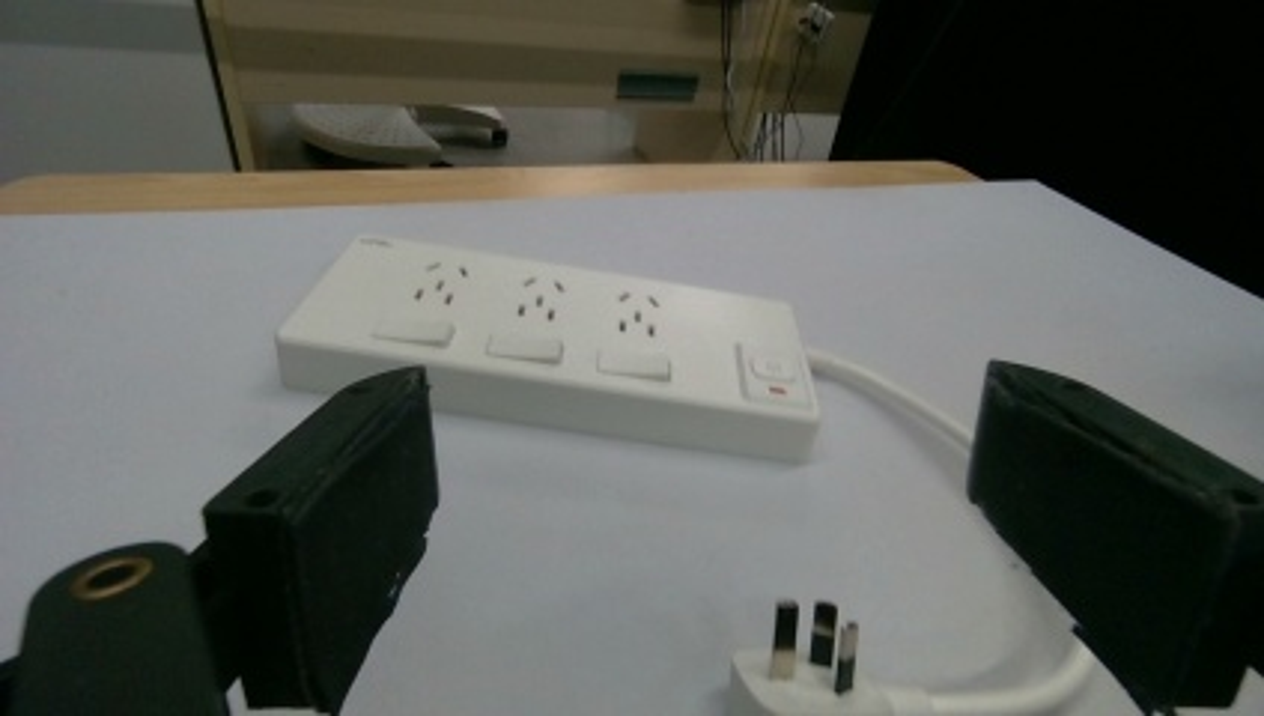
What is the maximum extent of the white power strip at pixel [558, 347]? A rough figure will do. That's around 0.21m.
Which is closer to where the photo was taken from, the plug at pixel [782, 684] or the white power strip at pixel [558, 347]? Pretty sure it's the plug.
How far is the plug at pixel [782, 684] from the white power strip at pixel [558, 347]? A rough figure will do. They're about 0.15m apart.
